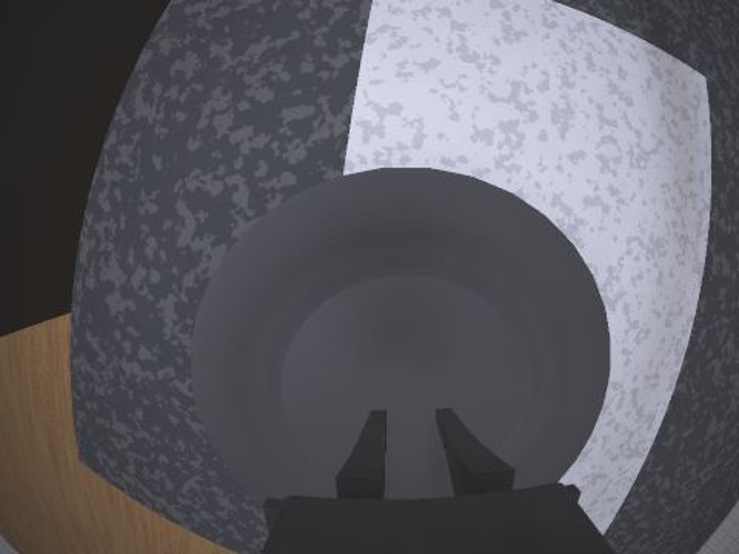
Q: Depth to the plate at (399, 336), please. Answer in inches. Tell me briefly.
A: 7.1 inches, roughly.
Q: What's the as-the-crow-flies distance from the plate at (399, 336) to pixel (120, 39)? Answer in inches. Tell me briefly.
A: It comes to 21.8 inches.
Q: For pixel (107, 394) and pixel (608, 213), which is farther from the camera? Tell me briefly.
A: Pixel (107, 394) is the more distant one.
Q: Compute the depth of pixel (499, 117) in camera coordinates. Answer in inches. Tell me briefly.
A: The camera is 6.5 inches from pixel (499, 117).
